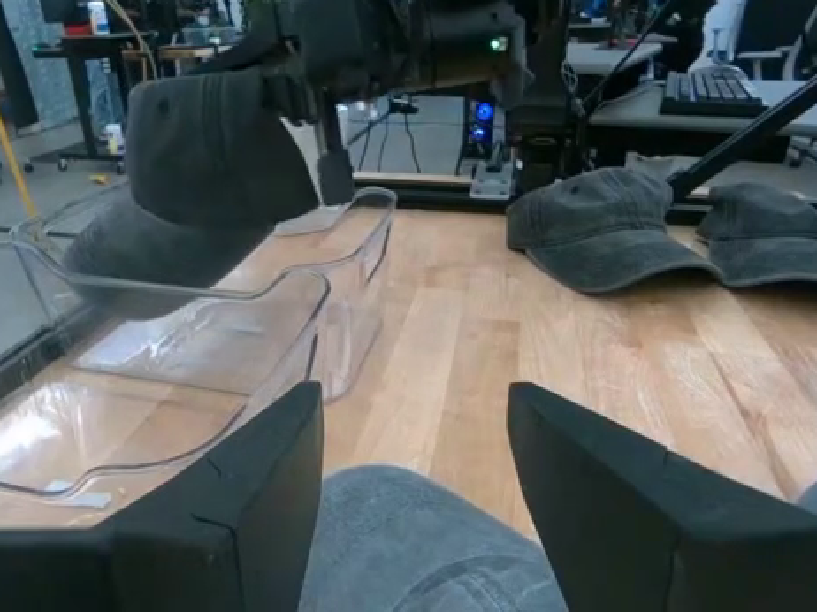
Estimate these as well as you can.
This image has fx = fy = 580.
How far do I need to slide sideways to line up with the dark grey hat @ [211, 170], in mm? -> Just about 102 mm to the left.
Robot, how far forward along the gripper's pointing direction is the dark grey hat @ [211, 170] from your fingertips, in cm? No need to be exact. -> 27 cm more.
